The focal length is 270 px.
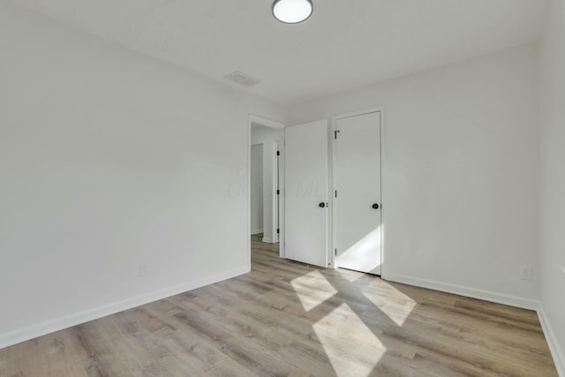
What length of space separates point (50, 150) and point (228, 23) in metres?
1.82

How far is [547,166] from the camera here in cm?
220

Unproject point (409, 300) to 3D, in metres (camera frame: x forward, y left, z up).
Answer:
(2.79, -1.32, -1.17)

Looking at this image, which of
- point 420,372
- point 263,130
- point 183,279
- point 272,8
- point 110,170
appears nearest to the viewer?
point 420,372

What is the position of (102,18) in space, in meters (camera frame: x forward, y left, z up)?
(2.24, 1.50, 1.41)

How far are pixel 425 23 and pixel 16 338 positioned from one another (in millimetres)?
4136

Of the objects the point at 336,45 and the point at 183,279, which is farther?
the point at 183,279

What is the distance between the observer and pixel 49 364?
1812 mm

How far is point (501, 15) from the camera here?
7.23 feet

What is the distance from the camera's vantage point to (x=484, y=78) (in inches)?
111

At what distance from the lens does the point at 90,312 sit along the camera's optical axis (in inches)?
94.3

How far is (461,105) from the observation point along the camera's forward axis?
2941 mm

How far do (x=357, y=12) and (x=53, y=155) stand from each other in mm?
2749

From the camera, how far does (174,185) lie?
3033 millimetres

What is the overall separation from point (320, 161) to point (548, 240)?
8.57 feet

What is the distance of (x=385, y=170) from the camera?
11.4 ft

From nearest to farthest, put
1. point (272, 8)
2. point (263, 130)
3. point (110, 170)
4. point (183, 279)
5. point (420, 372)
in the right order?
1. point (420, 372)
2. point (272, 8)
3. point (110, 170)
4. point (183, 279)
5. point (263, 130)

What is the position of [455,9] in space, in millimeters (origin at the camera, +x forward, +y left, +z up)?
(2127, -1373, 1418)

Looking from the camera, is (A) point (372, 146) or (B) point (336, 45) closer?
(B) point (336, 45)

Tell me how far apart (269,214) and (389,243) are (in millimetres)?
3062

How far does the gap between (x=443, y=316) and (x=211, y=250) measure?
258 centimetres

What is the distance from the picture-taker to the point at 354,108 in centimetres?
379
